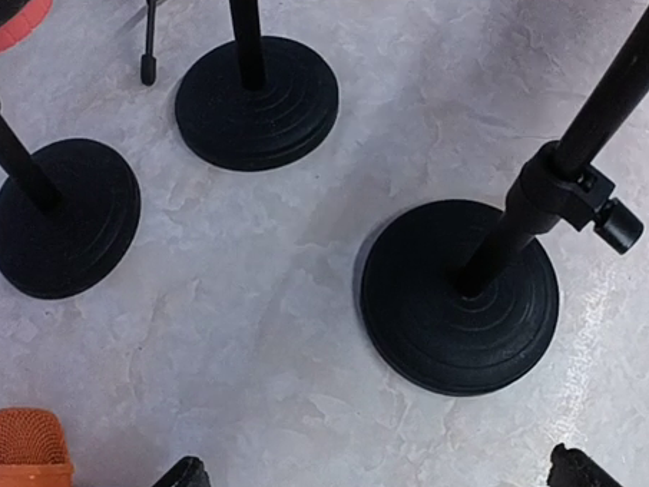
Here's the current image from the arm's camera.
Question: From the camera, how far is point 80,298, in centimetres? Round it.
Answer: Measured from the camera, point 80,298 is 28 centimetres away.

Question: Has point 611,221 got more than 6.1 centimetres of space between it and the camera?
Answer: yes

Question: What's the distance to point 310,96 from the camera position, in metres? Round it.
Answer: The range from the camera to point 310,96 is 0.32 metres.

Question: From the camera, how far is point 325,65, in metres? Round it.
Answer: Point 325,65 appears at a camera distance of 0.34 metres.

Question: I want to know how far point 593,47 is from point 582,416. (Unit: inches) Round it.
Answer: In the real scene, point 593,47 and point 582,416 are separated by 12 inches, point to point.

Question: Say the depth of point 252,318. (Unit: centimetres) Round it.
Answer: From where the picture was taken, point 252,318 is about 28 centimetres away.

